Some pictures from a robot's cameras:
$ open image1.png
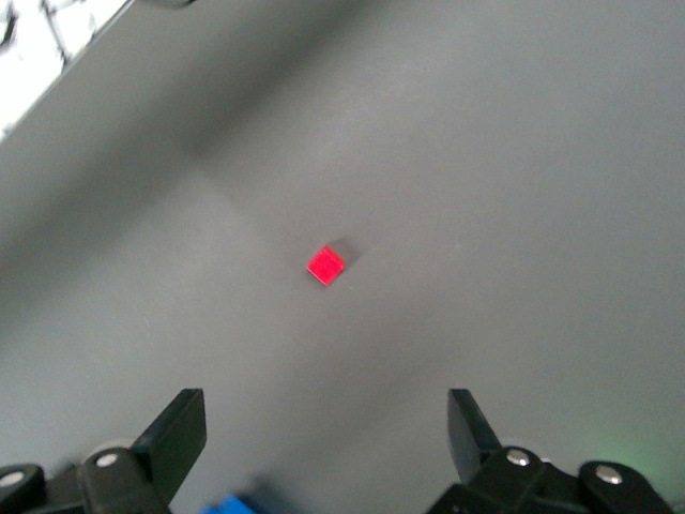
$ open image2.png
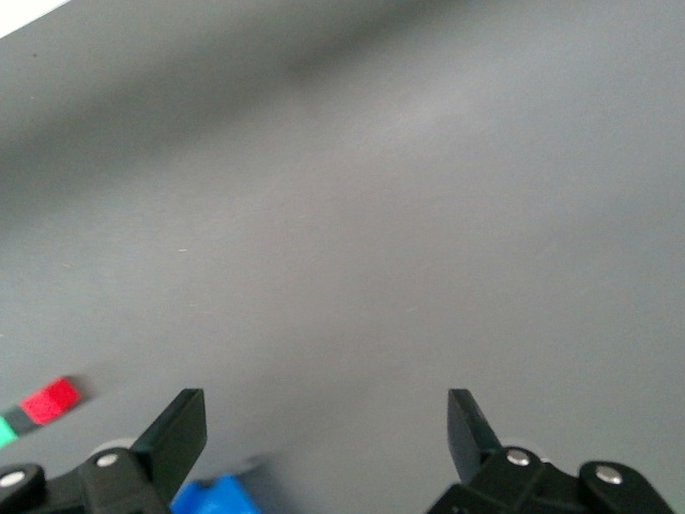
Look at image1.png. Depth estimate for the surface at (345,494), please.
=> The depth is 64.5 centimeters.
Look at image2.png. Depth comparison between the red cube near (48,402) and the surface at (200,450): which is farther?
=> It's the red cube near (48,402).
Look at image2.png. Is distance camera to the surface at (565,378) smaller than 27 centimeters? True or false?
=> false
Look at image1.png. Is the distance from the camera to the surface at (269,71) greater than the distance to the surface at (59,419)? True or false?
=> false
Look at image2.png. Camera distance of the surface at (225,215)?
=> 50.7 centimeters or so.
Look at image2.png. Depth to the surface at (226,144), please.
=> The depth is 49.5 centimeters.
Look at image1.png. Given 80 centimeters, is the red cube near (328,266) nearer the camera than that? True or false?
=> true
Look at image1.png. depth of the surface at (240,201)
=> That's 56.5 centimeters.
